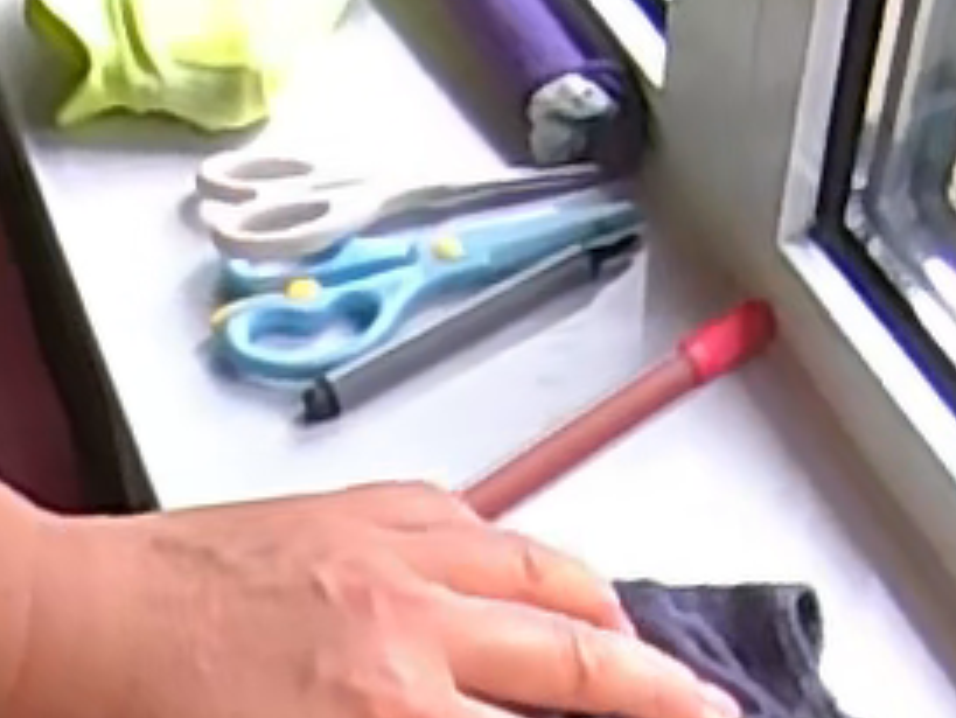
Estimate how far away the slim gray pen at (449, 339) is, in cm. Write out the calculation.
Edge pixels: (299, 411), (639, 240)
Real span parallel to the image plane ≈ 11.2 cm
Apparent span = √((639 - 299)² + (411 - 240)²) = 381 px
Focal length ≈ 2020 px
Distance = focal length · real span / apparent span = 2020 · 11.2 / 381 = 59.4 cm
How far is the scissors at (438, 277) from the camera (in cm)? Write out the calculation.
Edge pixels: (217, 364), (626, 198)
Real span parallel to the image plane ≈ 13.2 cm
Apparent span = √((626 - 217)² + (364 - 198)²) = 441 px
Distance = focal length · real span / apparent span = 2020 · 13.2 / 441 = 60.5 cm
